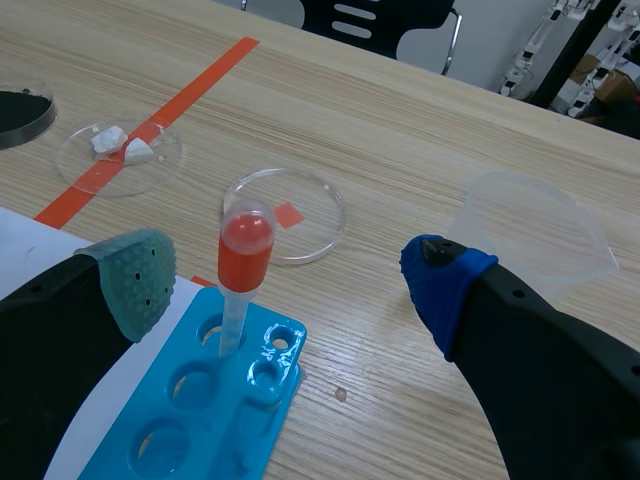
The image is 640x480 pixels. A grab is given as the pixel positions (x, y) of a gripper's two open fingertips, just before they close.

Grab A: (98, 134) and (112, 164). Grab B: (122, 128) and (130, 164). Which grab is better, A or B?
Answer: A

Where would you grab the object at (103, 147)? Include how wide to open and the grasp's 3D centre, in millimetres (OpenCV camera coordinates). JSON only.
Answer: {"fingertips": [[106, 126], [106, 172]], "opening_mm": 55, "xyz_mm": [-172, -70, 302]}

